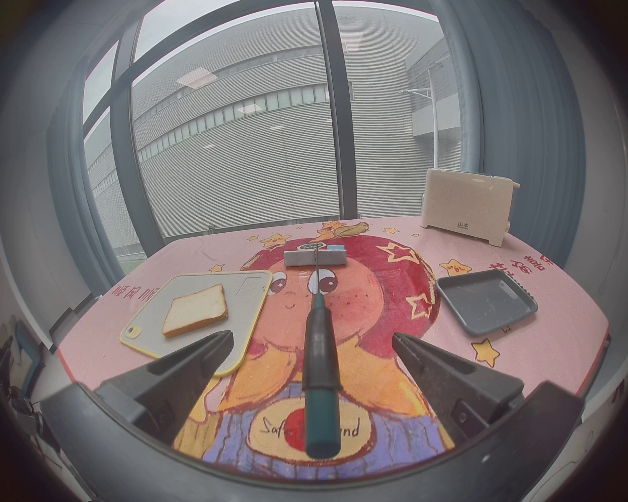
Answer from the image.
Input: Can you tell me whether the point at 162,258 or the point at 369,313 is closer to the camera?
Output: the point at 369,313
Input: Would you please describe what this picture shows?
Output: A gripper's two dark jaws reach over a cartoon-decorated table by a large window, with a slice of bread on a cutting board, a green-and-black handled tool, a grey tray and a white toaster.
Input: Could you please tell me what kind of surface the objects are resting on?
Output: They are on a pink table decorated with a colourful cartoon character and stars.
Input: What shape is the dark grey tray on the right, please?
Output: Rectangular with rounded corners
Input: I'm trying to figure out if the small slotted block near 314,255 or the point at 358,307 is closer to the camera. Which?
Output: the point at 358,307
